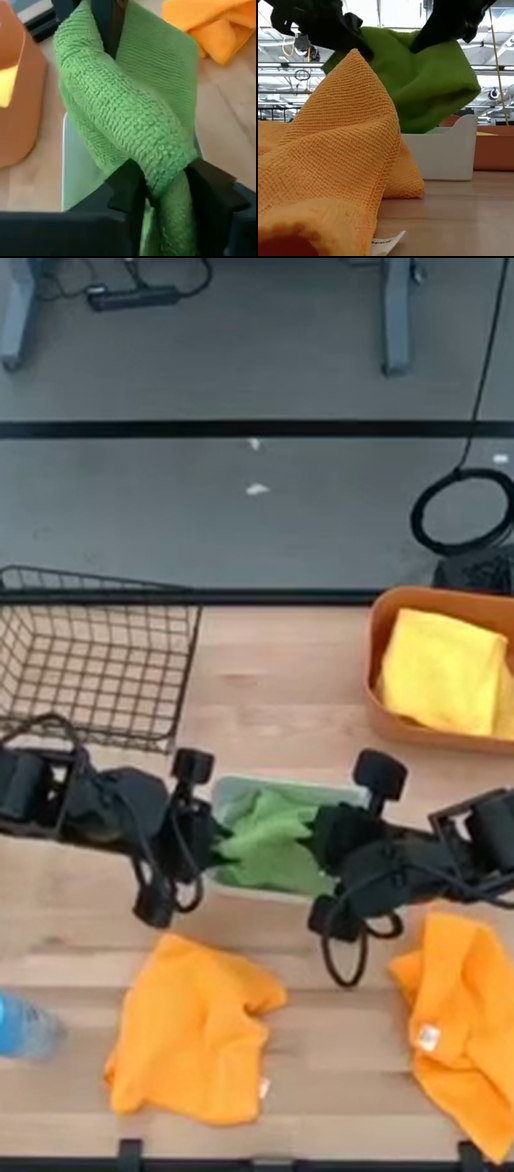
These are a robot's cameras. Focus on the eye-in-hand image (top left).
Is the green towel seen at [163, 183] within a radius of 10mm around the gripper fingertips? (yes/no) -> No
